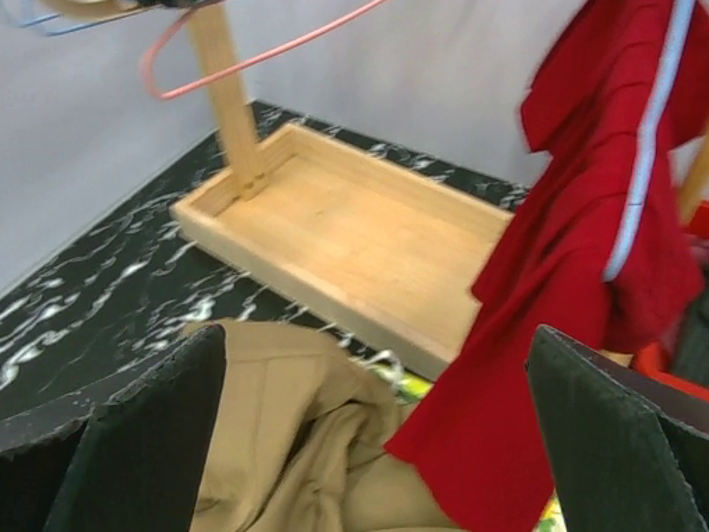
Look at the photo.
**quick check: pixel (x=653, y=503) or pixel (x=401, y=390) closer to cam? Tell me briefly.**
Looks like pixel (x=653, y=503).

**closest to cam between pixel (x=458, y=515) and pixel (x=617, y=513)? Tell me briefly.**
Pixel (x=617, y=513) is in front.

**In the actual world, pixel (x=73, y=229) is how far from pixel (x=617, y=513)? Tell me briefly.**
My estimate is 82.1 centimeters.

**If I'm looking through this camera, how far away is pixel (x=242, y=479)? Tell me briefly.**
Roughly 35.0 centimeters.

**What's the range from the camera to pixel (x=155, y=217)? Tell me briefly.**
Roughly 79.0 centimeters.

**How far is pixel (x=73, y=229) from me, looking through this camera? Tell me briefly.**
Depth: 77.9 centimeters.

